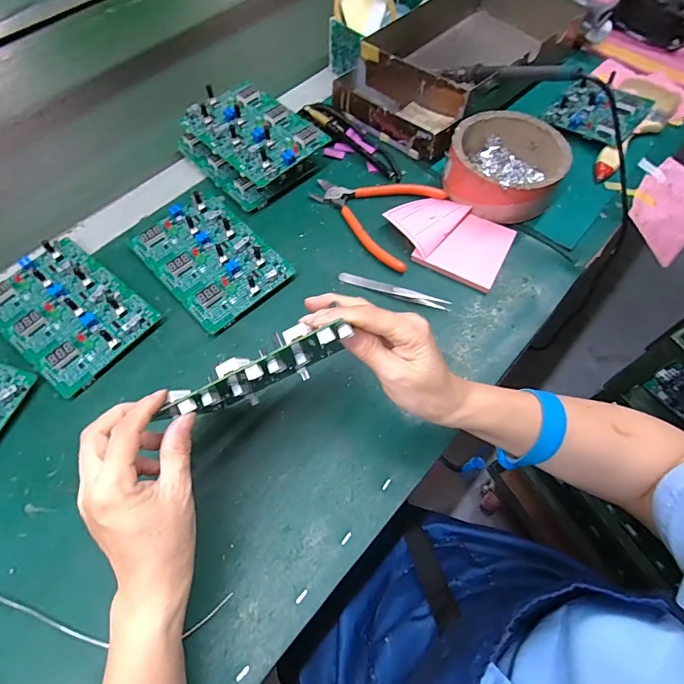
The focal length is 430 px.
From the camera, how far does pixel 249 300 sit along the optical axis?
0.418 m

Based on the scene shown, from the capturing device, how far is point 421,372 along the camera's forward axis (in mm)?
280

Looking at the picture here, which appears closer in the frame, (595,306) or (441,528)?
(441,528)

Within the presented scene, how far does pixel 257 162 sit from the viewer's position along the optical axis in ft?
1.511

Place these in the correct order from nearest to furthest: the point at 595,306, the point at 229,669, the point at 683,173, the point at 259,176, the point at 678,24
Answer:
1. the point at 229,669
2. the point at 259,176
3. the point at 683,173
4. the point at 678,24
5. the point at 595,306

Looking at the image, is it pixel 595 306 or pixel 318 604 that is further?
pixel 595 306

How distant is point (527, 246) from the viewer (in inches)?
18.23

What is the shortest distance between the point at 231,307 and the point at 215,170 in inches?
7.36

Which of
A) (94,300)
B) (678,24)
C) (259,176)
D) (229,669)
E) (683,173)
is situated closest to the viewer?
(229,669)

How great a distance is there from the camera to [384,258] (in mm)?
446

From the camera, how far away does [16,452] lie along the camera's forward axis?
1.156 ft

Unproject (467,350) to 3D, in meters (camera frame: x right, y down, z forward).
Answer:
(0.119, 0.008, 0.410)

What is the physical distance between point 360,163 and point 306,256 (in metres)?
0.151

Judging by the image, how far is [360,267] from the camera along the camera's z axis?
1.479ft

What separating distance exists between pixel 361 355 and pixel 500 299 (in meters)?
0.214

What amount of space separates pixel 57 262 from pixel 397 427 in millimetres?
367

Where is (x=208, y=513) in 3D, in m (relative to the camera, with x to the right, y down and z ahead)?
(-0.104, 0.133, 0.333)

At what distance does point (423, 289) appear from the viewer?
44.1cm

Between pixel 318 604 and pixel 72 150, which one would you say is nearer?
pixel 318 604

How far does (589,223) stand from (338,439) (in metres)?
0.366

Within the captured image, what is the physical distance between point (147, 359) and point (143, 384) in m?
0.025

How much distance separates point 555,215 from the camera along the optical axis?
0.478 metres

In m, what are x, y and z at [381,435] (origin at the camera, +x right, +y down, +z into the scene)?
(0.034, 0.079, 0.366)
